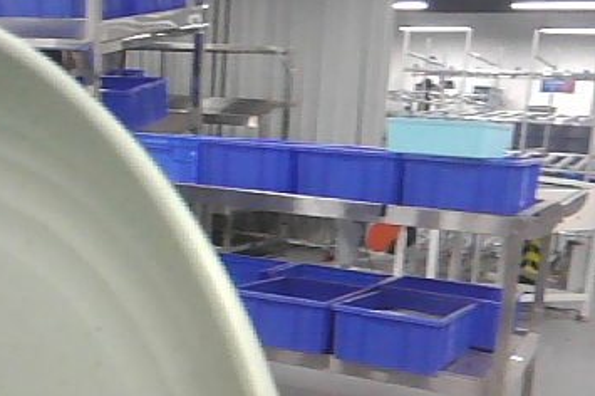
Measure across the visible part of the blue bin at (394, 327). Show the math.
Actual size: about 38.1 cm
Opposite edges: (335, 319), (467, 339)
Size in pixels = sqrt((467 - 335)^2 + (339 - 319)^2) = 134 px
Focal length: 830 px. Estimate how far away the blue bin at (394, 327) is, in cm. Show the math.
Distance = focal length * actual size / size in pixels = 830 * 38.1 / 134 = 236.0 cm
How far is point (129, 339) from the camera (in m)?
0.149
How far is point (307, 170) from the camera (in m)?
2.295
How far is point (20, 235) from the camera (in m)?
0.161
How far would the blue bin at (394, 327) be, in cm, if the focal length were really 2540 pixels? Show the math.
Distance = focal length * actual size / size in pixels = 2540 * 38.1 / 134 = 722.2 cm
